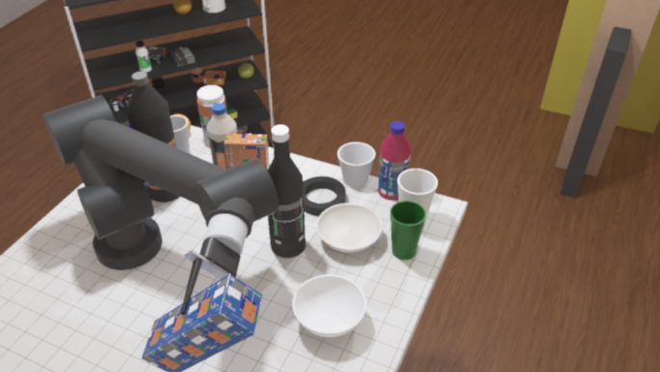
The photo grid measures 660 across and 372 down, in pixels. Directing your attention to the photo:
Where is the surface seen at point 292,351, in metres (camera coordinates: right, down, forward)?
(-0.068, 0.300, 1.113)

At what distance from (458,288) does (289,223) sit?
1120mm

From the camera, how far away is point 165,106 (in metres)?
1.29

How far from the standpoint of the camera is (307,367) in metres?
1.09

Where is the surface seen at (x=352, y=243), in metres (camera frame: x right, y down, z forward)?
(0.048, 0.122, 1.311)

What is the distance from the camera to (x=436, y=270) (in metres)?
1.26

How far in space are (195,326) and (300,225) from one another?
420mm

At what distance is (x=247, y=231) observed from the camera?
1.07 m

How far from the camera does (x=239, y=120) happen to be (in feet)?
8.69

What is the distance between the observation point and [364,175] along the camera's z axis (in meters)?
1.43

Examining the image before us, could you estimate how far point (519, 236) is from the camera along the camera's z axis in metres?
2.36

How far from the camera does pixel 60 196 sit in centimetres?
253.8

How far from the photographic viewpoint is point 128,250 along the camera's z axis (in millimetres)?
1254

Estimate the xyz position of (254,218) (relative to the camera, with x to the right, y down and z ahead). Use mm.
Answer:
(-135, 58, 1088)

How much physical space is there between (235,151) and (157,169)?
230 millimetres

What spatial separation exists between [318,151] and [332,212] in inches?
56.12

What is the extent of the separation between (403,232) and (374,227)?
12.2 centimetres
